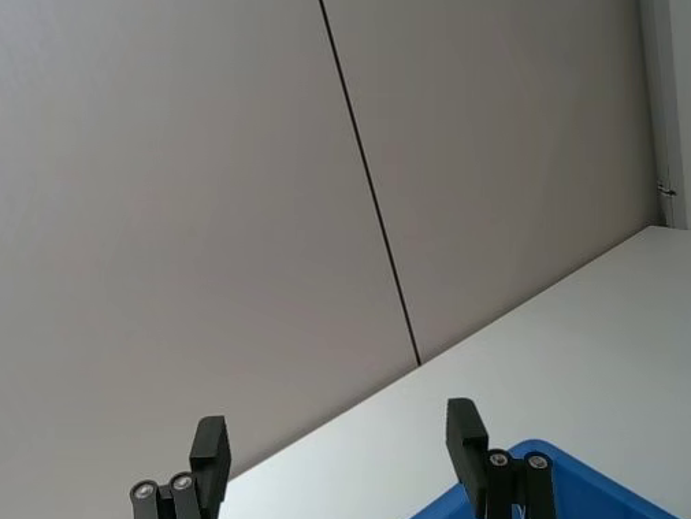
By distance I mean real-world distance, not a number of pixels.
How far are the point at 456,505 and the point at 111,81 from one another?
0.392 meters

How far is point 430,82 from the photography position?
560 millimetres

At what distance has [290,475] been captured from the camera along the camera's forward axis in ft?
1.603

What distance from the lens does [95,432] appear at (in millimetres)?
445

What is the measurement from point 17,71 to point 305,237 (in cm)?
27.5

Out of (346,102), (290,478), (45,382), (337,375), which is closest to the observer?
(45,382)

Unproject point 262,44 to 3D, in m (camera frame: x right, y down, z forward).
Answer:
(-0.074, -0.191, 0.469)

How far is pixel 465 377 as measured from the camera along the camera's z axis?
0.563m

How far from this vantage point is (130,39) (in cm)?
41.5

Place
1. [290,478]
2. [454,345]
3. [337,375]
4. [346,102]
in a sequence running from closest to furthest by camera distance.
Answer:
[290,478], [346,102], [337,375], [454,345]

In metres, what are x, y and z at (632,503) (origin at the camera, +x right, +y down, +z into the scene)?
(0.155, 0.132, 0.302)

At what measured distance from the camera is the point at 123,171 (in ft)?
1.405

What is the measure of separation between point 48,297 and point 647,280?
0.637 meters

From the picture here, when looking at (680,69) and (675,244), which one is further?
(675,244)

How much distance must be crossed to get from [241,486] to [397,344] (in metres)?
0.219

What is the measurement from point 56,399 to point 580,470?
1.267ft

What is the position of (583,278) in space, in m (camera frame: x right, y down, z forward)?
(0.298, 0.024, 0.691)

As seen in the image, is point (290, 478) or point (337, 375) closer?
point (290, 478)

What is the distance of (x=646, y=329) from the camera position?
564 mm

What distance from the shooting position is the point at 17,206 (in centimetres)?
39.2

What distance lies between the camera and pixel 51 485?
43.2 centimetres

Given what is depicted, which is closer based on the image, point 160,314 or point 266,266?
point 160,314

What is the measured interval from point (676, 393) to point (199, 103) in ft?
1.557
